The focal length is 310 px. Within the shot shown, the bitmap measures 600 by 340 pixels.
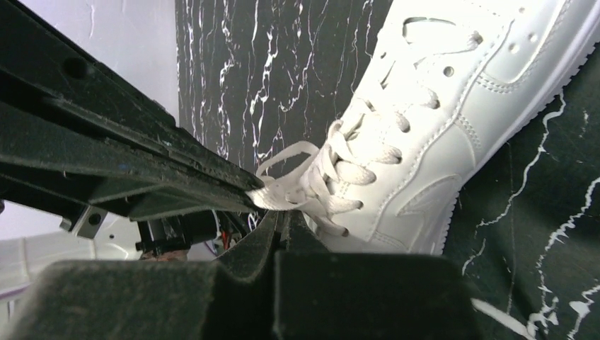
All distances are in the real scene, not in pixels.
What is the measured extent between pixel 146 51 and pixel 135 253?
0.439 m

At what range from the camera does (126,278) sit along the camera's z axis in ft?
0.104

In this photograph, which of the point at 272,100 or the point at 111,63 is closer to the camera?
the point at 272,100

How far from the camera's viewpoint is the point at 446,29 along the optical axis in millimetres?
118

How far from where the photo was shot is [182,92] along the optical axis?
0.652 metres

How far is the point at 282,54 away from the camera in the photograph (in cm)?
33.3

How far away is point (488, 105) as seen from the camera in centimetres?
12.1

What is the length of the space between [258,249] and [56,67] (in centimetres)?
9.6

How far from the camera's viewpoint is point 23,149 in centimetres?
10.0

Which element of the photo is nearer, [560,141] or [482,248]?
[560,141]

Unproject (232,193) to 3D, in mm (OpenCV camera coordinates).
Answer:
(-27, 8, 120)

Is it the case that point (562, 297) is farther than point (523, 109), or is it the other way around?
point (562, 297)

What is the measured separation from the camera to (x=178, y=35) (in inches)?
24.30

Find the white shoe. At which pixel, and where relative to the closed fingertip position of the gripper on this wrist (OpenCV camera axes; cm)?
[453, 105], offset (6.7, -4.4, -3.0)

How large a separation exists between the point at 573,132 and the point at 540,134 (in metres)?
0.013

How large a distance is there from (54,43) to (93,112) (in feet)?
0.087

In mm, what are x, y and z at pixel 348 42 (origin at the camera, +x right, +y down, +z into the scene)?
(40, -108, 254)

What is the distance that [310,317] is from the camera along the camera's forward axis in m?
0.029
